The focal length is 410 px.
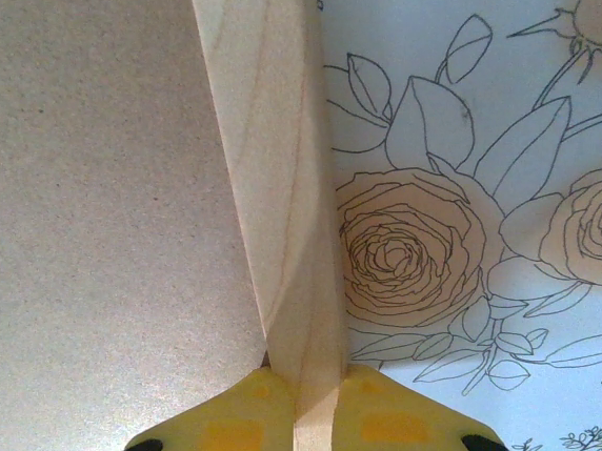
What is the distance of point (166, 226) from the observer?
0.089 meters

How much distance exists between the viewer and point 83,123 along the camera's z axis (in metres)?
0.081

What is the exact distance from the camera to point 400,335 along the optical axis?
0.094 metres

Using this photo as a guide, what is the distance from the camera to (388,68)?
6.9cm

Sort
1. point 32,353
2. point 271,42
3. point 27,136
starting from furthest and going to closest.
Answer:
point 32,353
point 27,136
point 271,42

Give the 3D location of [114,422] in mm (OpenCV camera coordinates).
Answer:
(-58, 61, 125)

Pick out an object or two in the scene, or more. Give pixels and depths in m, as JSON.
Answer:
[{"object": "moulding", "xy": [276, 171], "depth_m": 0.072}]

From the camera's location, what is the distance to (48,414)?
0.129m

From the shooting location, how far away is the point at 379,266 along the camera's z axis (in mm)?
87

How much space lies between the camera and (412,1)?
6.4 centimetres

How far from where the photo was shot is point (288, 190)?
0.237 feet

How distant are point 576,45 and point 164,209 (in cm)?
7.9

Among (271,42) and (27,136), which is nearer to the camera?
(271,42)

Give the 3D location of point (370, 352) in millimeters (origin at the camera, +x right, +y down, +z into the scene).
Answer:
(17, 31, 98)

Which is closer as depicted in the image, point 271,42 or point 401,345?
point 271,42

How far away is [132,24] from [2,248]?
6.6 cm

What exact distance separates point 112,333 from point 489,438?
3.61 inches

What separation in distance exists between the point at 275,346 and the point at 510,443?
7.1 cm
